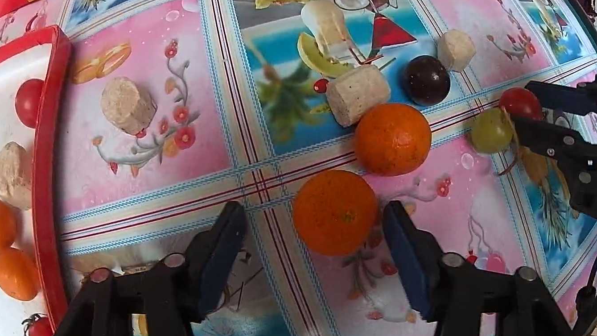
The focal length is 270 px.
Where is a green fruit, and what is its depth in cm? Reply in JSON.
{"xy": [491, 132], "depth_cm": 13.1}
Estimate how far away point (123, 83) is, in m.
0.115
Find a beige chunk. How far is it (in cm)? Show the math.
Pixel: (362, 88)
Endpoints: (331, 109), (385, 77)
Size in pixels = sqrt((385 - 331)^2 + (109 - 77)^2) = 63 px
Real size ≈ 3.1 cm
Depth = focal length * real size / size in pixels = 270 * 3.1 / 63 = 13.3 cm
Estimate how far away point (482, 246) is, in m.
0.128
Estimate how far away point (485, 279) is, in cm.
6.5
